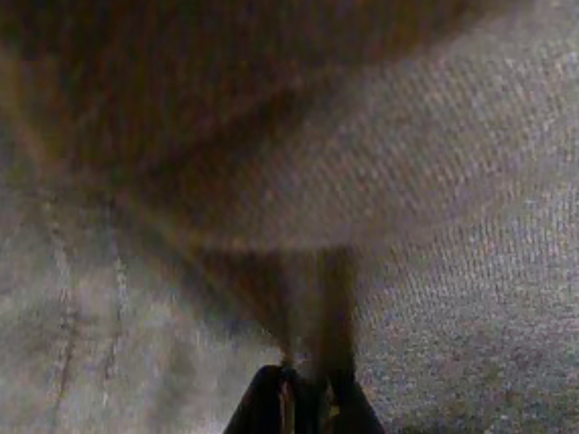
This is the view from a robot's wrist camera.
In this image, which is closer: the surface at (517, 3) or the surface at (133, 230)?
the surface at (517, 3)
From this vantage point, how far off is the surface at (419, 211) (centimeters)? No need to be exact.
9 cm
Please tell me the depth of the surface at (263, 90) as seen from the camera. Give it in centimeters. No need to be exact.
8 cm
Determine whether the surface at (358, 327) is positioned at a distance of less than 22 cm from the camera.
yes
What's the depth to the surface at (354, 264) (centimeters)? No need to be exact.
10 cm
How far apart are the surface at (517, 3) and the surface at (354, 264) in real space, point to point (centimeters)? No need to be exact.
4 cm
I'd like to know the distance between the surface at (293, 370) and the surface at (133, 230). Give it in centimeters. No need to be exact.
4 cm
